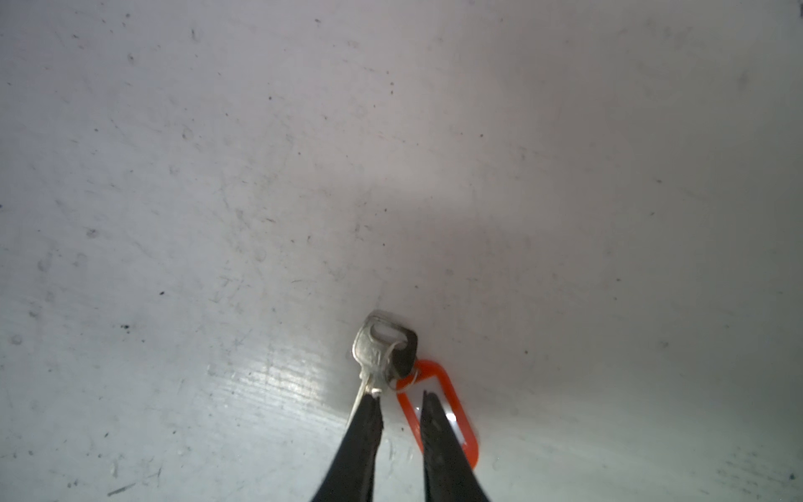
<question>How far are the fingers' ends from the red-orange tag?
[A] 3.8 centimetres [B] 2.4 centimetres</question>
<answer>B</answer>
